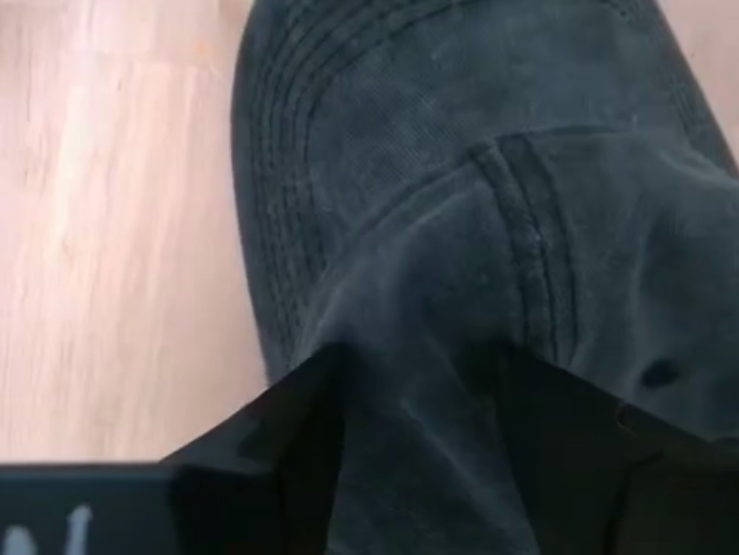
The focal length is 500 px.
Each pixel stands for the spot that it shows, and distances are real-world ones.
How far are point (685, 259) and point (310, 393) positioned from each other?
81 mm

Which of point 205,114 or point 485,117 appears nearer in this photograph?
point 485,117

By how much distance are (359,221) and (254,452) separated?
7.1 centimetres

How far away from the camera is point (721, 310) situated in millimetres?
104

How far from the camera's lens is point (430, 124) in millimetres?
116

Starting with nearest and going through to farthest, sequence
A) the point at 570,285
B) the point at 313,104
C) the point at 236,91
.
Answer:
the point at 570,285
the point at 313,104
the point at 236,91

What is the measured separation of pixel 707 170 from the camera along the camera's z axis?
0.11 meters

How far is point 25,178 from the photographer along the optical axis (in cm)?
16.7

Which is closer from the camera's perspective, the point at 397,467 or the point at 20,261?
the point at 397,467

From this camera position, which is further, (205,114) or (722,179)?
(205,114)

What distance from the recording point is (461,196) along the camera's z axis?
102 mm

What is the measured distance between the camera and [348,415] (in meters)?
0.11

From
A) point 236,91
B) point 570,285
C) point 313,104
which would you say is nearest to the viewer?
point 570,285

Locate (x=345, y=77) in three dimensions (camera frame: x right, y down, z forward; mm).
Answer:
(-6, -50, 125)

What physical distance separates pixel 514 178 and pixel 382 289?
1.38 inches

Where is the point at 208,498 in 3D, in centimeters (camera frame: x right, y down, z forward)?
(-1.3, 1.8, 4.1)

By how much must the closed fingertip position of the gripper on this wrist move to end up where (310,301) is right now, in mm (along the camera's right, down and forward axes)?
(-28, -14, 25)

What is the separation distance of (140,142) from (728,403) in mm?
181

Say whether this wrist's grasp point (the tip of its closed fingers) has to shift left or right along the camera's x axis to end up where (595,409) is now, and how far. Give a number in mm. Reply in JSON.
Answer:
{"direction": "right", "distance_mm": 21}

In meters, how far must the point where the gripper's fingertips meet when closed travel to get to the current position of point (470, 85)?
0.07

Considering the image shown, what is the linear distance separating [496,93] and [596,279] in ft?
0.16

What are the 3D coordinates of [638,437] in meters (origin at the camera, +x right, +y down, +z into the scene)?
(0.035, 0.021, 0.064)

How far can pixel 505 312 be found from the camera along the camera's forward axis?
0.319ft

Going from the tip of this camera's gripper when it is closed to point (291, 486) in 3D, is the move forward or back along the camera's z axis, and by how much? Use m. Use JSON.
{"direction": "back", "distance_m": 0.045}

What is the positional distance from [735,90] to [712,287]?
9.5 centimetres

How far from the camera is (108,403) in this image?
0.17 metres

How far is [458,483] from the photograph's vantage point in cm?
10.1
